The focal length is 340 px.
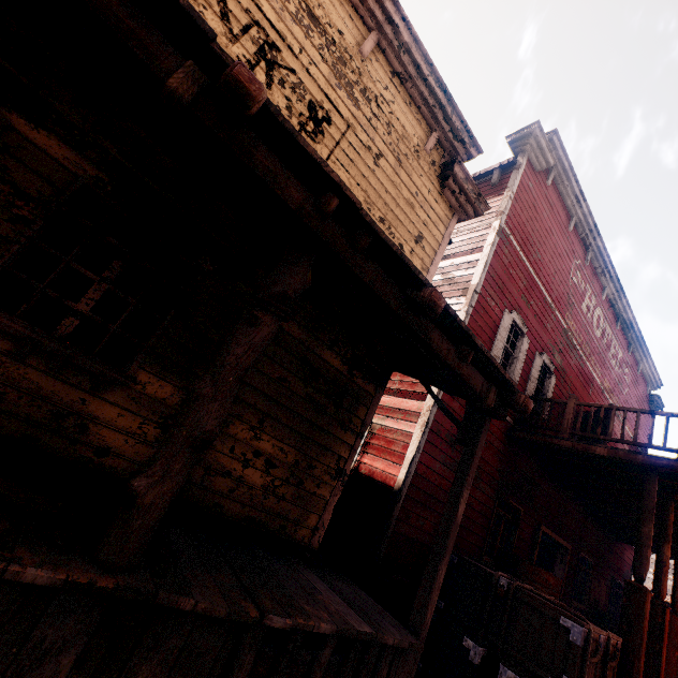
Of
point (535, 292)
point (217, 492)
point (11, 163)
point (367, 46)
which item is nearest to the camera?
point (11, 163)

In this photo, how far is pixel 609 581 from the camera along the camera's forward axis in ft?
42.8

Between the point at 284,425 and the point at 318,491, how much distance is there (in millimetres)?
1157

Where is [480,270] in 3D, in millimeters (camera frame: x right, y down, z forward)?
(3250, -1565, 7906)

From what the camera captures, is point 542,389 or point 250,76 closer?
point 250,76

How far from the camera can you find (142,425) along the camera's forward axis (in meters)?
3.63

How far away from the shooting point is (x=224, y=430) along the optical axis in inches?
163

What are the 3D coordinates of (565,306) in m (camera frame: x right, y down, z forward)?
(7.19, -1.03, 10.87)

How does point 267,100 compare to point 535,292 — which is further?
point 535,292

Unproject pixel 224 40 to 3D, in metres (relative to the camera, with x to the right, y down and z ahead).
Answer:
(-1.41, -3.68, 4.22)

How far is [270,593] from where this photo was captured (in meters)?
2.70

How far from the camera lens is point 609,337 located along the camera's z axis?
44.1 ft

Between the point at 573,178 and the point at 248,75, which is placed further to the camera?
the point at 573,178

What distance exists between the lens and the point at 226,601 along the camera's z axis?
2.26m

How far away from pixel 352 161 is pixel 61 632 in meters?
5.91

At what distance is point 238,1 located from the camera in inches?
171

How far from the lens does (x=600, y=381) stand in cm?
1273

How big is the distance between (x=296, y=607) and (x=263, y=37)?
641 centimetres

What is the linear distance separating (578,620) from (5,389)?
6892mm

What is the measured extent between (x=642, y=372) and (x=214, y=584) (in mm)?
20684

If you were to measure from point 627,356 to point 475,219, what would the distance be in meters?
11.3

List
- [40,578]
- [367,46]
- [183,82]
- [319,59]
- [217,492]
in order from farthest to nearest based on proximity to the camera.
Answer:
[367,46], [319,59], [217,492], [183,82], [40,578]

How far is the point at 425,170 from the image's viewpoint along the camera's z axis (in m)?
6.54
